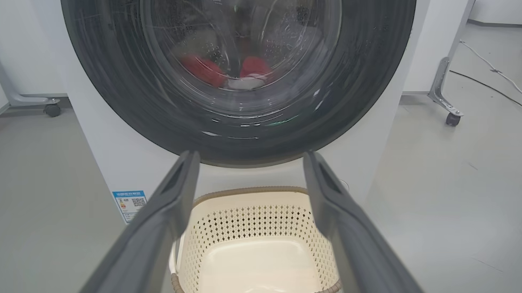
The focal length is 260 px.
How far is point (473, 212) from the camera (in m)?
0.640
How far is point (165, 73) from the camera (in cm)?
41.5
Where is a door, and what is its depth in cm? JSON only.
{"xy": [102, 62], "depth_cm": 35.0}
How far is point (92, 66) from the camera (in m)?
0.349
